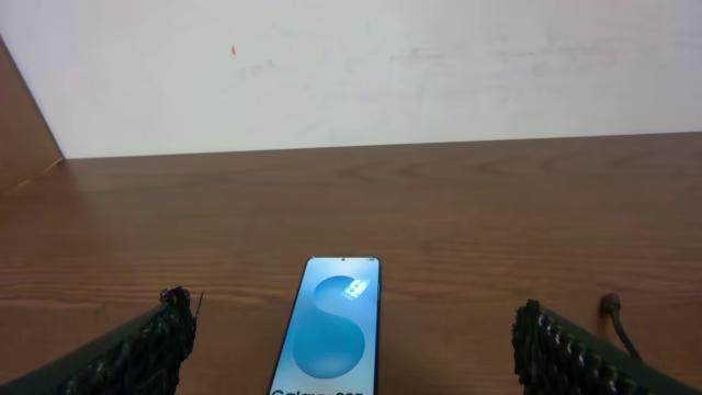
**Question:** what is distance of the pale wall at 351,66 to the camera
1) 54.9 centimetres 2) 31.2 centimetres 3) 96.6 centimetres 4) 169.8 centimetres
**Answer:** 1

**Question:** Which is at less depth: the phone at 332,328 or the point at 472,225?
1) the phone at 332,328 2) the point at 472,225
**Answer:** 1

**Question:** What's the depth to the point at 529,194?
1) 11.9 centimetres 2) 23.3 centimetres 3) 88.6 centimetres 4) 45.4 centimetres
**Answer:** 4

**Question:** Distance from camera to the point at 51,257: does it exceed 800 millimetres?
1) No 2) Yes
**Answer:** 1

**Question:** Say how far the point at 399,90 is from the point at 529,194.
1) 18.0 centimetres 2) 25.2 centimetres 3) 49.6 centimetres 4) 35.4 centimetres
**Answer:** 2

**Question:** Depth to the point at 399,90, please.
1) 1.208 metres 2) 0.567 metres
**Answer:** 2

